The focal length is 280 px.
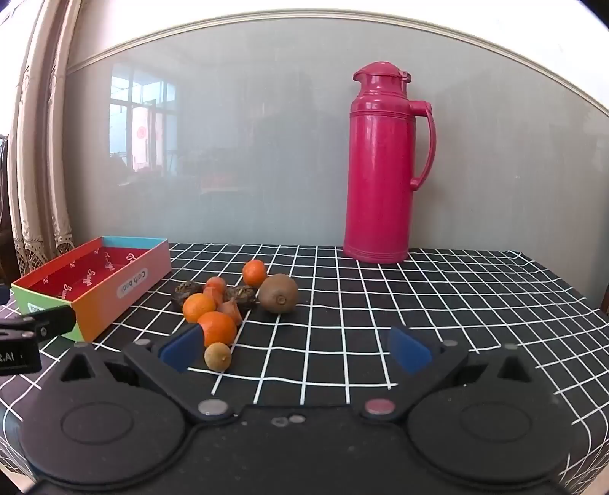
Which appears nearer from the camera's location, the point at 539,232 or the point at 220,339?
the point at 220,339

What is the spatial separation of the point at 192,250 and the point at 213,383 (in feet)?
1.321

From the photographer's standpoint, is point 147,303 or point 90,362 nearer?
point 90,362

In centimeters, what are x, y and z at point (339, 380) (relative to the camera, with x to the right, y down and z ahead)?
(3.9, 11.5, 24.9)

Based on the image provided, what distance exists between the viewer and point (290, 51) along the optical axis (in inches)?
20.22

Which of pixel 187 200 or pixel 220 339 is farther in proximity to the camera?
pixel 187 200

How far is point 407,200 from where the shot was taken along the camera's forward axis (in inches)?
19.75

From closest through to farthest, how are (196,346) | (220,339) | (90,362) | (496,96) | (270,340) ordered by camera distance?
(90,362)
(196,346)
(220,339)
(270,340)
(496,96)

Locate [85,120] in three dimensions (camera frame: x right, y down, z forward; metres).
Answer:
(-0.621, -0.404, 0.579)

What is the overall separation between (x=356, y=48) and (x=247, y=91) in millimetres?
270

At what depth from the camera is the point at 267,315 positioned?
35.8 cm

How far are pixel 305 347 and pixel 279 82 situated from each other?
1.793 ft

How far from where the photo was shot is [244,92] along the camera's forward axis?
55.3 cm

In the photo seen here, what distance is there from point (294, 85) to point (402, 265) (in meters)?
0.448

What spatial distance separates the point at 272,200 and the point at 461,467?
24.70 inches

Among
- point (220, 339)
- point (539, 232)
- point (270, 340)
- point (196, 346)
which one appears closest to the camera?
point (196, 346)

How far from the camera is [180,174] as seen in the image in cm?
62.4

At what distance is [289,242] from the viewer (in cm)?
66.0

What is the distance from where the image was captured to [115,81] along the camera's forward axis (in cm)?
54.2

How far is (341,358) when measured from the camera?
280mm

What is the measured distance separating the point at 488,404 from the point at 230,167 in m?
0.645

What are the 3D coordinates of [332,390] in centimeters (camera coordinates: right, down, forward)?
(3.2, 12.0, 23.6)

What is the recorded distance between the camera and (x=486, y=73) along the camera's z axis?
0.478m
